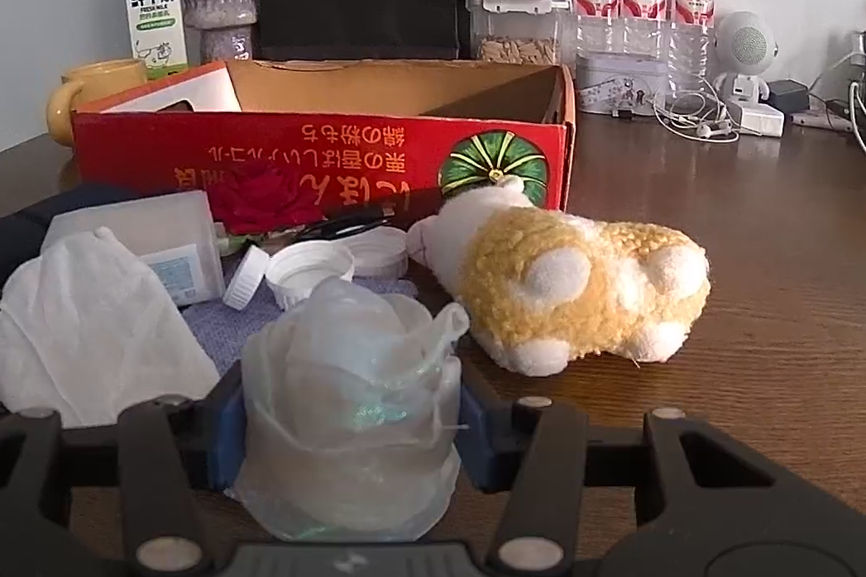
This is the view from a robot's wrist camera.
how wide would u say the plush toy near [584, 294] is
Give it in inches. 2.4
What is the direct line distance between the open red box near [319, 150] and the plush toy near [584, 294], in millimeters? 185
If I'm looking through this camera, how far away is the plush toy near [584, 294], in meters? 0.202
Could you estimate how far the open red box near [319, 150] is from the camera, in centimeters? 34.3
